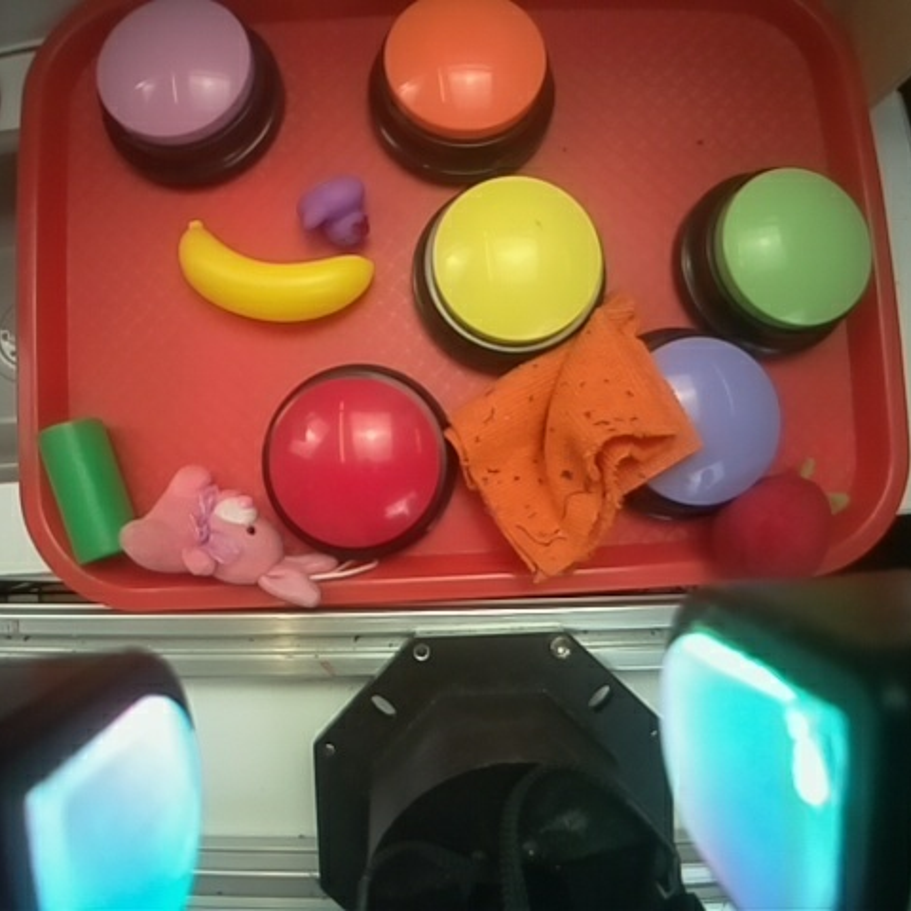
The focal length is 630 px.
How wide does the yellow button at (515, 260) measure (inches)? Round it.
3 inches.
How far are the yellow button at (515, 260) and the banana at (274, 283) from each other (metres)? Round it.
0.10 metres.
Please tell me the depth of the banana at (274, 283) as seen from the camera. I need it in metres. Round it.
0.27 metres.
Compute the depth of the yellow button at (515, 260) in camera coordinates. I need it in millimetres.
265 millimetres.
